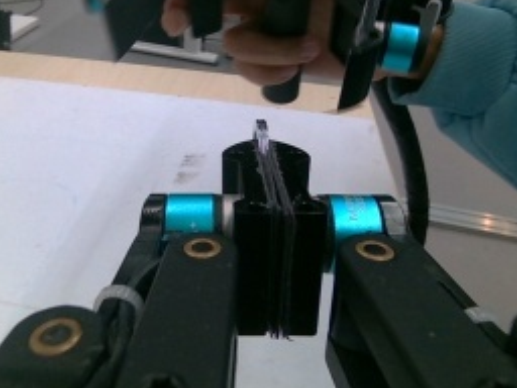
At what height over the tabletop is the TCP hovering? The tips are 20.7 centimetres up.
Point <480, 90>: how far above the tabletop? Its height is 16.8 centimetres.
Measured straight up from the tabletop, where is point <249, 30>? Its height is 19.7 centimetres.
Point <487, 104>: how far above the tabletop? It's 15.9 centimetres up.
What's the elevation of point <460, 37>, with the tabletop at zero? Its height is 19.8 centimetres.
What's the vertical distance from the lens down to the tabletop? It's 27.9 centimetres up.
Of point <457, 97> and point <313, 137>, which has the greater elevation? It's point <457, 97>.
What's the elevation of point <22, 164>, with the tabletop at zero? Its height is 0.0 centimetres.
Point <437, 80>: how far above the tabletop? It's 17.3 centimetres up.
